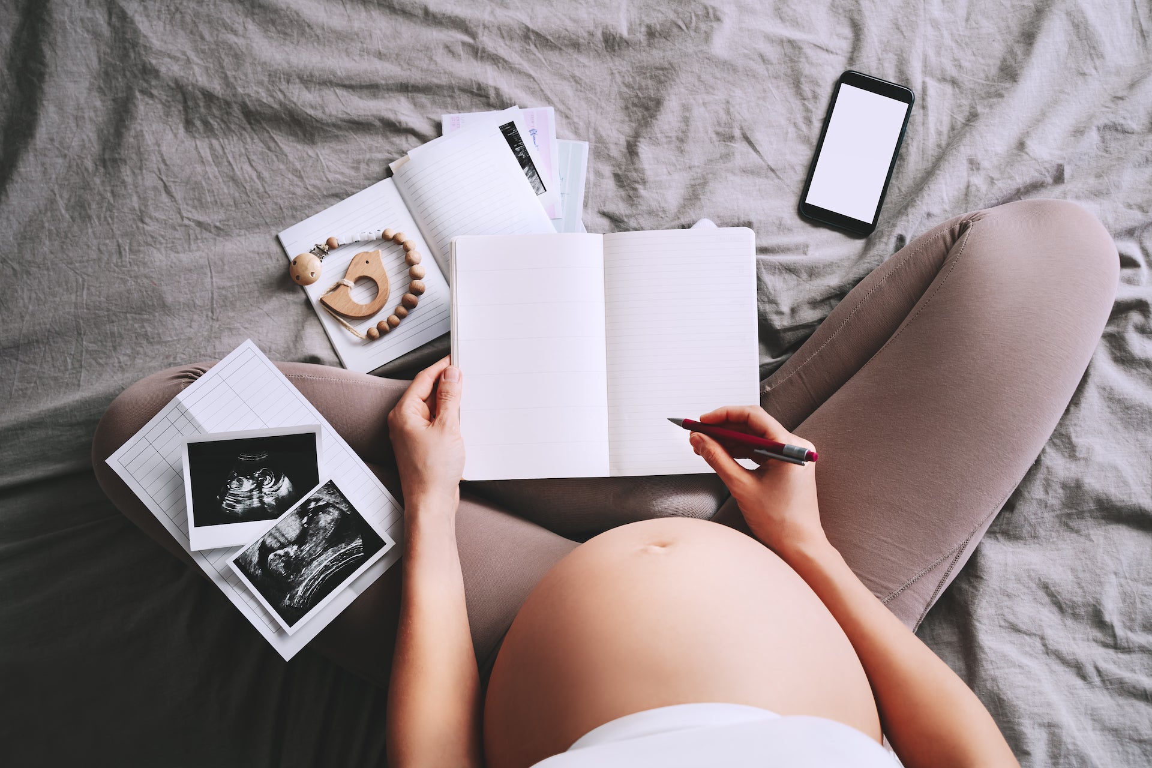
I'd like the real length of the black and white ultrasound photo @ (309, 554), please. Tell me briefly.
It's about 9.8 cm long.
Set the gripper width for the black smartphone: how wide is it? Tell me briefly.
It measures about 7.6 cm.
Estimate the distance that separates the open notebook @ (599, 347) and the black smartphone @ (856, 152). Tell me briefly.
My estimate is 32.6 cm.
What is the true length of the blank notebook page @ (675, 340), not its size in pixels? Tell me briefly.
Probably 20.6 cm.
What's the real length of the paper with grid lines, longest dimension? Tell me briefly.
It's 20.9 cm long.
